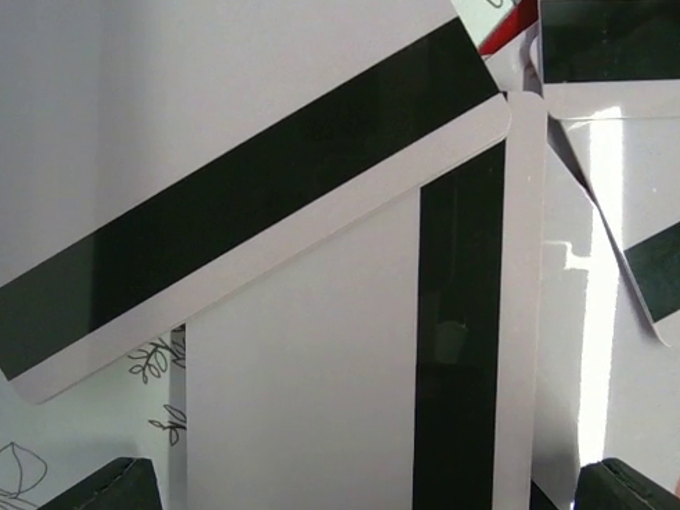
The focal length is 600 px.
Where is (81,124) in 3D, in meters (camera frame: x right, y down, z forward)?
(-0.039, -0.020, 0.092)

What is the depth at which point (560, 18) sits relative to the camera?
0.301ft

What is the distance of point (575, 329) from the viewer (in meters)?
0.10

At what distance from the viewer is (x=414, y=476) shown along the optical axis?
9.4 cm

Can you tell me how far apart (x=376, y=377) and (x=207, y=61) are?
0.05 m

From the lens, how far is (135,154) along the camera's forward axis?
92mm

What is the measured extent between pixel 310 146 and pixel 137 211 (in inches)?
1.10

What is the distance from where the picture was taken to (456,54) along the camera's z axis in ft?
0.29

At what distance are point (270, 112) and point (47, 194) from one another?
0.04 m

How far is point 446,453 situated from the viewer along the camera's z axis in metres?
0.09

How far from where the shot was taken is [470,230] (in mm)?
91

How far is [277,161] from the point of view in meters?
0.09

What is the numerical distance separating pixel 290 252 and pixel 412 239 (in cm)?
1.9

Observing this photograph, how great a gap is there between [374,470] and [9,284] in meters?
0.06

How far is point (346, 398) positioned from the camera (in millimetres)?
94

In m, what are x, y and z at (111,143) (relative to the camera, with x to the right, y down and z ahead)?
(-0.035, -0.017, 0.093)

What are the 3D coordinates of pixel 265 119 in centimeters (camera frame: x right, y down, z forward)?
(-1.1, -2.0, 9.1)
